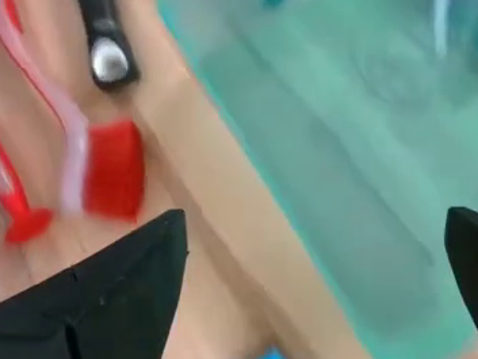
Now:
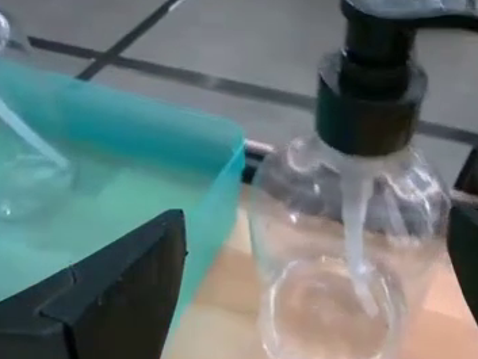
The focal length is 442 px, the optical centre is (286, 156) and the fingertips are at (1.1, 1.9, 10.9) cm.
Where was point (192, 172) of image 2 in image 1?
out of view
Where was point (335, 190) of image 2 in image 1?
out of view
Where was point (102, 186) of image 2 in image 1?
[468, 101]
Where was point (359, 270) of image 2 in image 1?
out of view
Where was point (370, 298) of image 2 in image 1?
out of view
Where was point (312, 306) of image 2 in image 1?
out of view
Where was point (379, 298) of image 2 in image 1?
out of view
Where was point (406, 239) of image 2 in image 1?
out of view
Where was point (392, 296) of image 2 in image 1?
out of view
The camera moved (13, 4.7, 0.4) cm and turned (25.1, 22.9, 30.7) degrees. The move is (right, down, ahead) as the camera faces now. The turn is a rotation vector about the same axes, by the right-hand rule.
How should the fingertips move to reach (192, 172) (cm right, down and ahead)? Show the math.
In image 1: out of view, so can't triangulate
Estimated depth ~ 31.0 cm
Right of the camera = (x - centre x) * depth / focal length = (192 - 286) * 31.0 / 442 = -6.6 cm
Down from the camera = (y - centre y) * depth / focal length = (172 - 156) * 31.0 / 442 = 1.1 cm
Offset = (right, down, depth) - fingertips = (-6.6, 1.1, 31.0) - (1.1, 1.9, 10.9) = (-7.7, -0.8, 20.1) cm
Between the fingers? no
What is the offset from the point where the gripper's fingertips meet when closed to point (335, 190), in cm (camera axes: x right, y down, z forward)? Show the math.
In image 1: out of view, so can't triangulate
Estimated depth ~ 14.3 cm
Right of the camera = (x - centre x) * depth / focal length = (335 - 286) * 14.3 / 442 = 1.6 cm
Down from the camera = (y - centre y) * depth / focal length = (190 - 156) * 14.3 / 442 = 1.1 cm
Offset = (right, down, depth) - fingertips = (1.6, 1.1, 14.3) - (1.1, 1.9, 10.9) = (0.5, -0.8, 3.4) cm
Between the fingers? no
